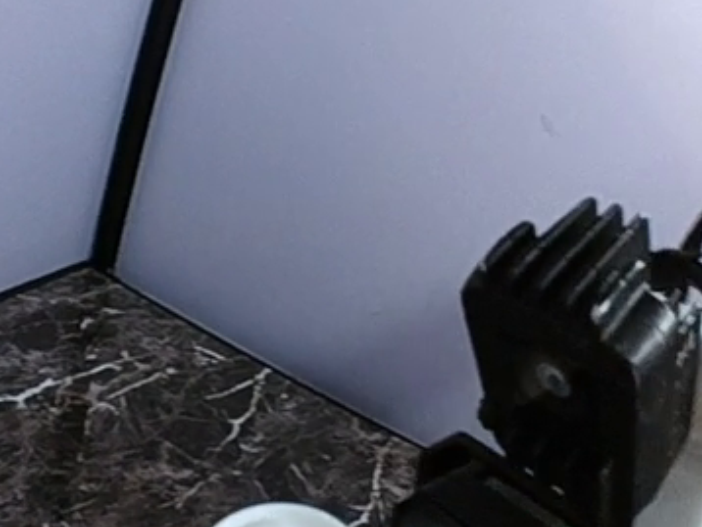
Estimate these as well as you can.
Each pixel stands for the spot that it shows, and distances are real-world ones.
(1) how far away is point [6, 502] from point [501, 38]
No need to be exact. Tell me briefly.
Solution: The Euclidean distance from point [501, 38] to point [6, 502] measures 67 centimeters.
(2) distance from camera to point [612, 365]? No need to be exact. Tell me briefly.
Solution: By my estimate, point [612, 365] is 9 centimeters from the camera.
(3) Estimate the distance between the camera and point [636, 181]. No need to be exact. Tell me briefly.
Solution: The photo places point [636, 181] at a depth of 69 centimeters.
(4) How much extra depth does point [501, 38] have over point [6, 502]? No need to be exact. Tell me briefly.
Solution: The extra depth of point [501, 38] over point [6, 502] is 22 centimeters.
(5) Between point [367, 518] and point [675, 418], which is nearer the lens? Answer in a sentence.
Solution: Looking at point [675, 418] and point [367, 518], what sits nearer the lens is point [675, 418].
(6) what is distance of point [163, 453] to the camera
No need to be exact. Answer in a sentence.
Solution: Seen from the camera, point [163, 453] lies at a depth of 62 centimeters.
